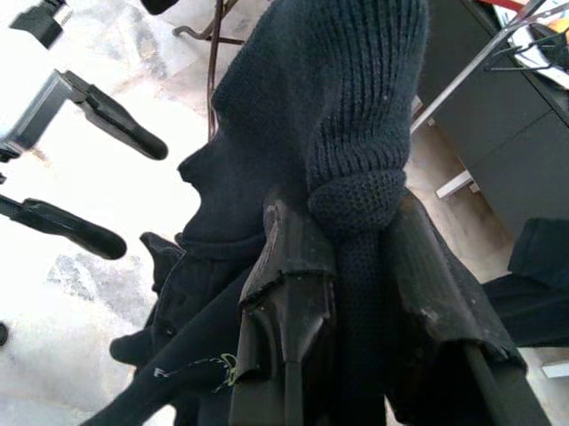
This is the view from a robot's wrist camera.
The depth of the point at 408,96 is 2.6 inches.
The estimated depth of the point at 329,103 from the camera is 2.6 inches.
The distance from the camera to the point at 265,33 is 3.5 inches.
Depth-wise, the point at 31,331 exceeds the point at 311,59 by 26.6 inches.
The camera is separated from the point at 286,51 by 3.1 inches.
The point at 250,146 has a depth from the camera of 4.8 inches.
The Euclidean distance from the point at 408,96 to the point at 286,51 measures 1.2 inches.
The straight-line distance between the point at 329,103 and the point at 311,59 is 0.4 inches.
